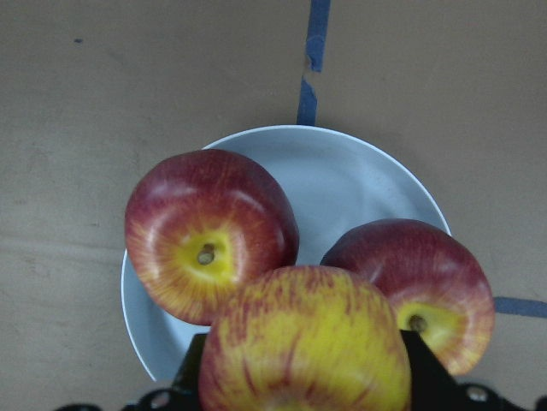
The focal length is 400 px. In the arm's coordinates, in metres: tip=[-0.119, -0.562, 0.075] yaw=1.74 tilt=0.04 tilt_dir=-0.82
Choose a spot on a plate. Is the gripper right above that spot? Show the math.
Plate: at (340, 183)
Where the gripper would land: (299, 289)
Error right in the picture ≈ 0.022 m
Error up in the picture ≈ 0.064 m
Picture right, in the arm's axes = (cos(yaw), sin(yaw)) = (cos(1.74), sin(1.74)) = (-0.168, 0.986)
Picture up, in the arm's axes = (-sin(yaw), cos(yaw)) = (-0.986, -0.168)
Move = error right × picture right + error up × picture up = 0.022 × (-0.168, 0.986) + 0.064 × (-0.986, -0.168) = (-0.067, 0.011) m
New position = tip + move = (-0.119, -0.562) + (-0.067, 0.011) = (-0.186, -0.551) m
Distance to move = √((-0.067)² + 0.011²) = 0.068 m
Lined up (within 0.02 m)? 0.068 ≥ 0.02, so no
